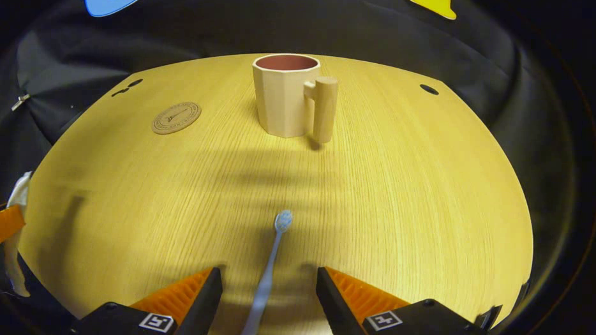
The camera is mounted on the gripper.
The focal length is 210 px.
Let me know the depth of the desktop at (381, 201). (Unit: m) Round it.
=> The desktop at (381, 201) sits about 0.19 meters away.
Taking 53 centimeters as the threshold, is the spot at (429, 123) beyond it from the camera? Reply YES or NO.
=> NO
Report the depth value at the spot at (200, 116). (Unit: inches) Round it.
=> Roughly 11 inches.
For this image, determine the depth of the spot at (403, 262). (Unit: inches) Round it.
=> About 6 inches.
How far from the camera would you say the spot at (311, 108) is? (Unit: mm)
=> The spot at (311, 108) sits about 221 millimeters away.
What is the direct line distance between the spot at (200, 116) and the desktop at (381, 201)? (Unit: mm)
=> Somewhere around 278 millimeters.
